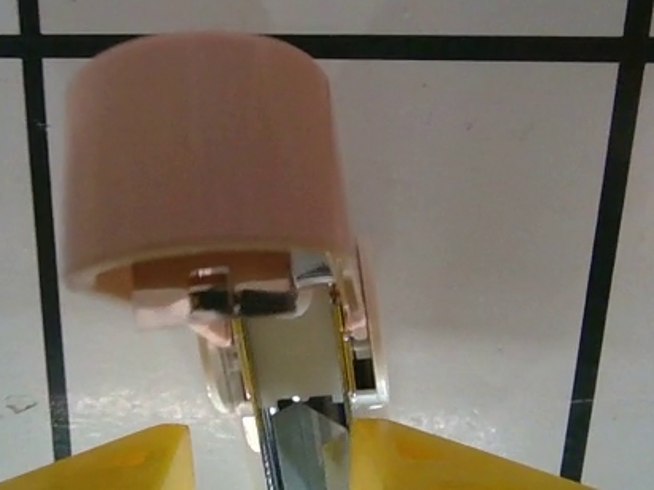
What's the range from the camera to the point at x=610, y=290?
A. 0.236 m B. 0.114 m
B. 0.114 m
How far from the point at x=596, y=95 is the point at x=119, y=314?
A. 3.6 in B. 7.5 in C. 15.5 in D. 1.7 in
A. 3.6 in
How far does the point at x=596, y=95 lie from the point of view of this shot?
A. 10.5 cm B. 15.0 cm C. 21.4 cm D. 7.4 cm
A. 10.5 cm
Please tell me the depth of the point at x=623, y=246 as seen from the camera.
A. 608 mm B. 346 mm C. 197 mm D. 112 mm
D. 112 mm
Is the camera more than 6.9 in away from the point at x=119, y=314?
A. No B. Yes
A. No
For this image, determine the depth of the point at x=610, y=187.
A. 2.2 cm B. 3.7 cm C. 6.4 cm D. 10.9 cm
D. 10.9 cm
